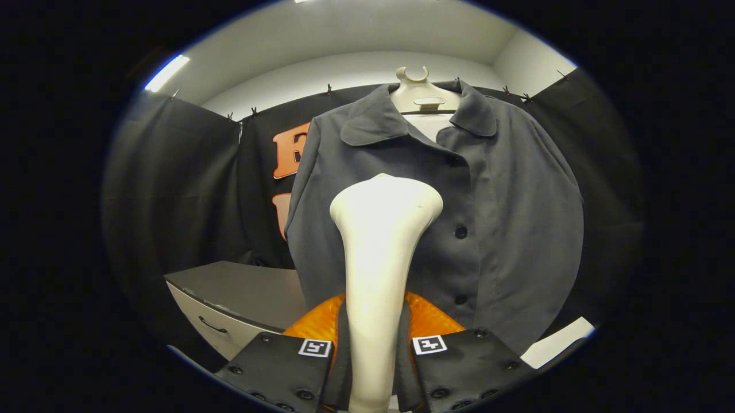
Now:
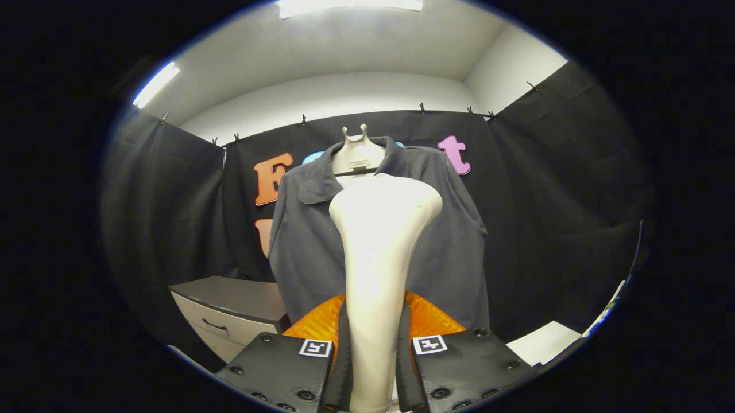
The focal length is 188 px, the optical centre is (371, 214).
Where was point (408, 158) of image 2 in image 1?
[490, 103]
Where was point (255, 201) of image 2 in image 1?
[273, 174]
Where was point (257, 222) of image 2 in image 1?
[275, 198]
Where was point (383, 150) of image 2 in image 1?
[456, 93]
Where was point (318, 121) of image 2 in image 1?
[346, 90]
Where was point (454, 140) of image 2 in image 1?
hidden
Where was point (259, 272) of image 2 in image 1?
[275, 254]
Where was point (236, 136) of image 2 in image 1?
[254, 110]
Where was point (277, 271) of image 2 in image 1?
[296, 254]
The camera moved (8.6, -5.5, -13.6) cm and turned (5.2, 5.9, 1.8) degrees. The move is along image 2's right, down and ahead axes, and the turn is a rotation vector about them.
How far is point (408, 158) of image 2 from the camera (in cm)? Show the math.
In image 1: (490, 103)
Lens distortion: too large to triangulate
Estimated depth ≈ 38.9 cm
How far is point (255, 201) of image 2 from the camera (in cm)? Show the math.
In image 1: (273, 174)
Lens distortion: too large to triangulate
Estimated depth ≈ 104.4 cm
